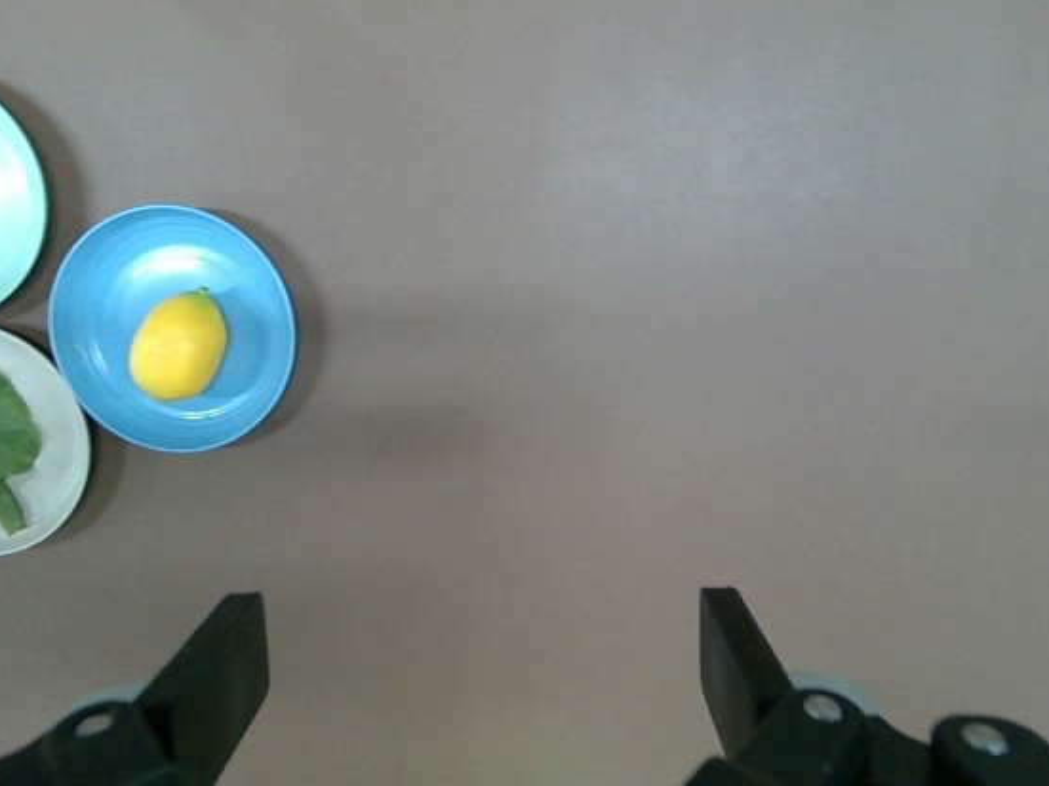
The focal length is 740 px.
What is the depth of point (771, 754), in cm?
9.4
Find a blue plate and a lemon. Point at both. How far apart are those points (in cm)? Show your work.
Blue plate: at (145, 254), depth ≈ 59.7 cm
Lemon: at (179, 339), depth ≈ 54.8 cm
Offset in the image plane ≈ 8.6 cm
Depth offset = 59.7 - 54.8 = 4.9 cm
Distance = √(offset in the image plane² + depth offset²) = √(8.6² + 4.9²) = 9.9 cm
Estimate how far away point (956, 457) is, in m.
0.603
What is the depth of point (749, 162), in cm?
57.4
